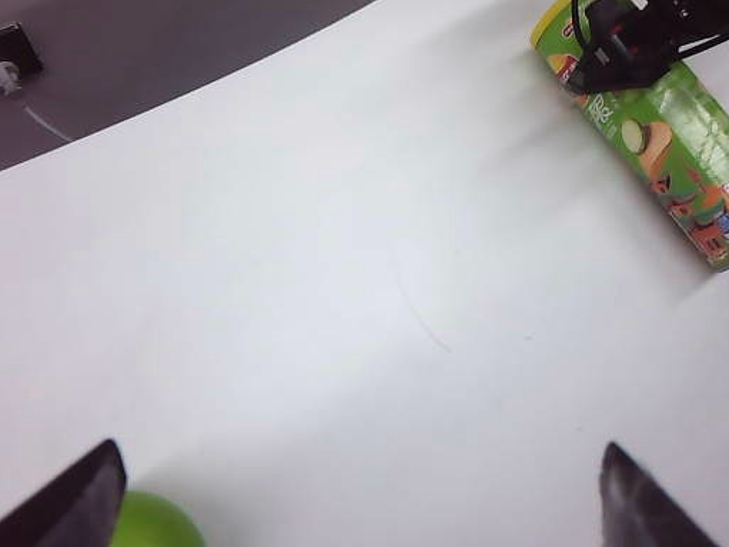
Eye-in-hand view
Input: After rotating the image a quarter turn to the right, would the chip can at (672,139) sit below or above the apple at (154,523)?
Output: below
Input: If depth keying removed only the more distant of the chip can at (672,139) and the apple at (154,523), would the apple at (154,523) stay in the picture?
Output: yes
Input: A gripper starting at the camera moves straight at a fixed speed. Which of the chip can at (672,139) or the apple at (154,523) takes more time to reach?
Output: the chip can
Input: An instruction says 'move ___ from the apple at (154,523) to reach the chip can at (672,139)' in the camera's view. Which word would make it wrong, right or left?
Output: left
